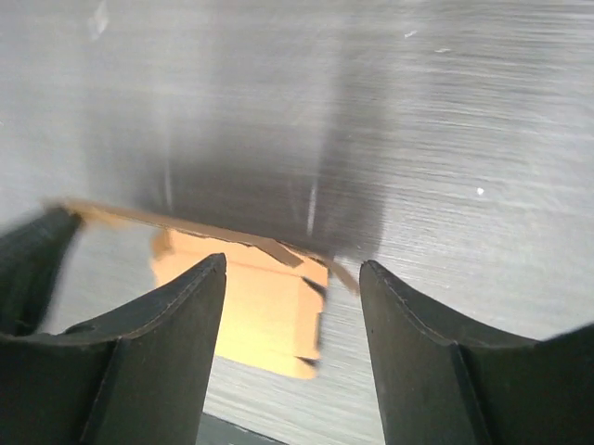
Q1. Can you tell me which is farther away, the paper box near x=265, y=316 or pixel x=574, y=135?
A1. the paper box near x=265, y=316

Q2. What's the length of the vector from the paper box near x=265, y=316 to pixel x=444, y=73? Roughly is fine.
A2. 234 millimeters

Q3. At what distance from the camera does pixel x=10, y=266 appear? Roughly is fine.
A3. 201 millimeters

